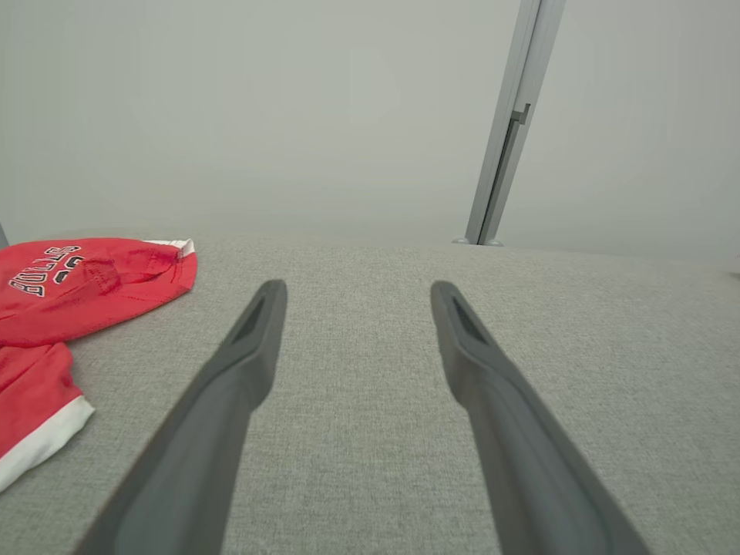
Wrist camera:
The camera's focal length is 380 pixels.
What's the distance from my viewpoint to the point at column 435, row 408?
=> 23.3 centimeters
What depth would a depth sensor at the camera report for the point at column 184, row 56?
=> 58.7 centimeters
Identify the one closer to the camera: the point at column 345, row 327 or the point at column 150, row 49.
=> The point at column 345, row 327
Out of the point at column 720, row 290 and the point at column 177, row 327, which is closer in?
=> The point at column 177, row 327
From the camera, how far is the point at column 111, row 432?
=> 20.4 centimeters
